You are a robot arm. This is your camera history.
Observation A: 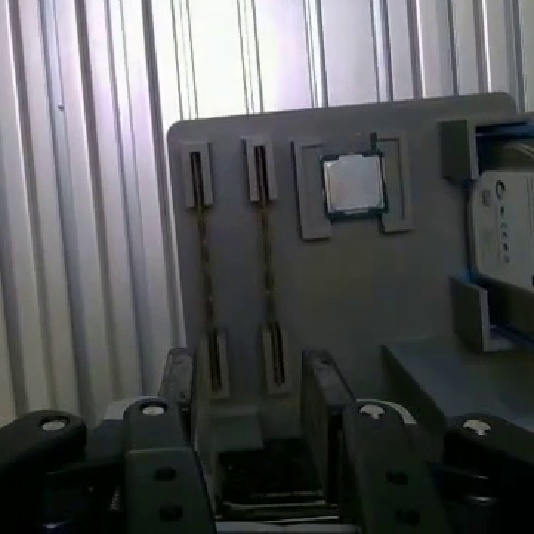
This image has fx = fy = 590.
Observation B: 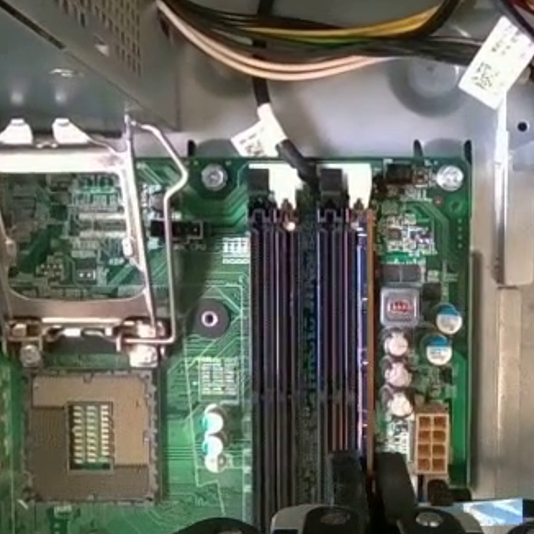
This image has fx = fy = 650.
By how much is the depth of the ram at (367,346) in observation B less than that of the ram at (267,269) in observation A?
15 cm

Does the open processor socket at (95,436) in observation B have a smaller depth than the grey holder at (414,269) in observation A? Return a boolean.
True

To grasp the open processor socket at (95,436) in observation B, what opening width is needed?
Around 4 cm

